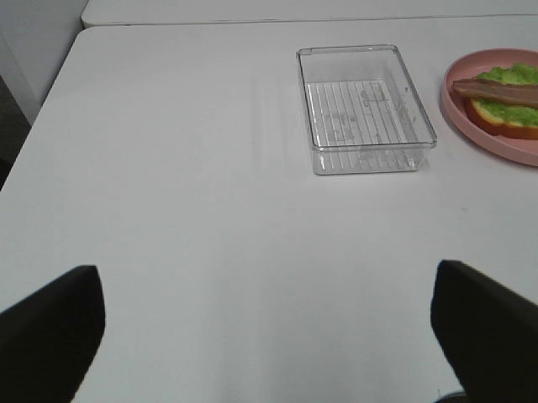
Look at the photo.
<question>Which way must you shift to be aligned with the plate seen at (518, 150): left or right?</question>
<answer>Hmm, right.</answer>
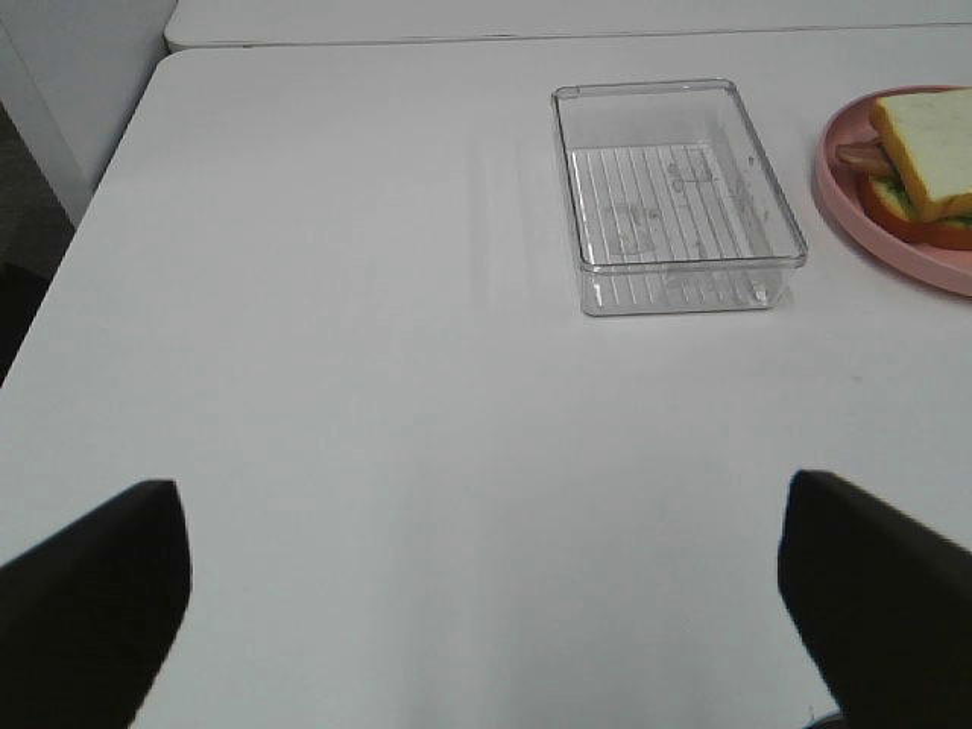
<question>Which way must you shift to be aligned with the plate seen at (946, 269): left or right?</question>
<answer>Hmm, right.</answer>
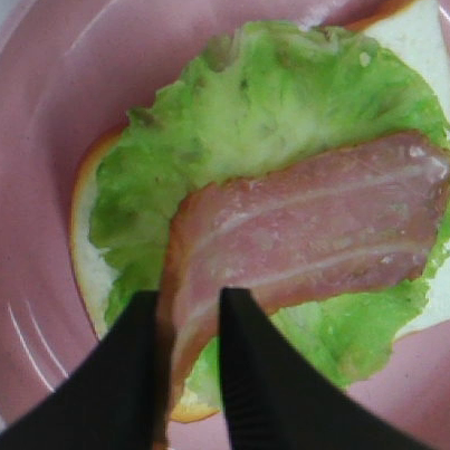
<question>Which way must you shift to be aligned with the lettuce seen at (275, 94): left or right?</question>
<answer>Hmm, right.</answer>
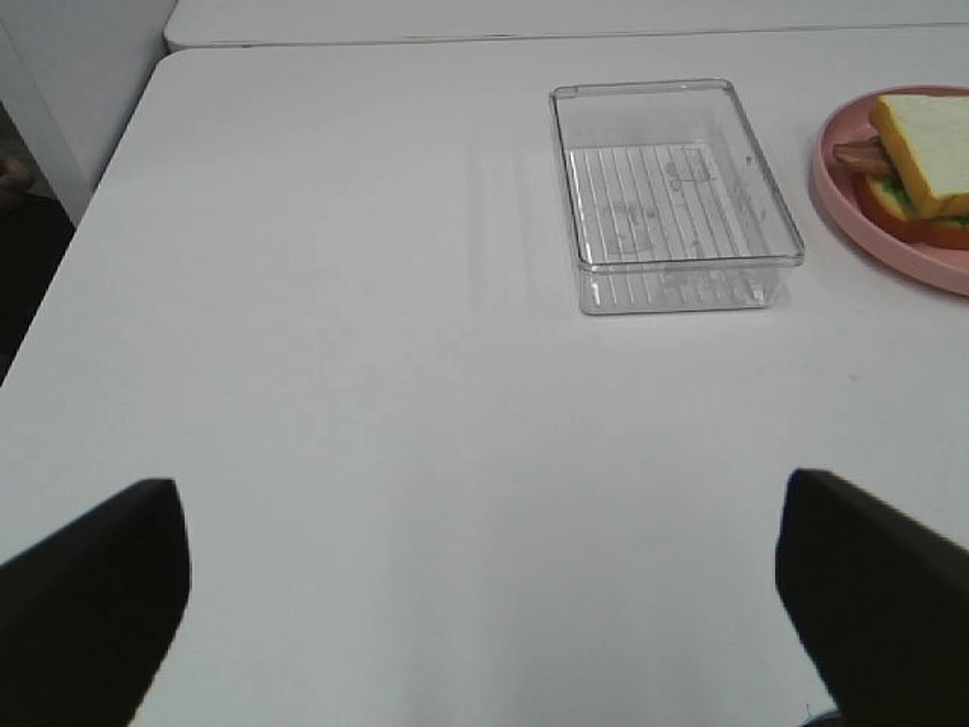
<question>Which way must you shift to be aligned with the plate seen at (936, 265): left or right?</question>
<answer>Hmm, right.</answer>
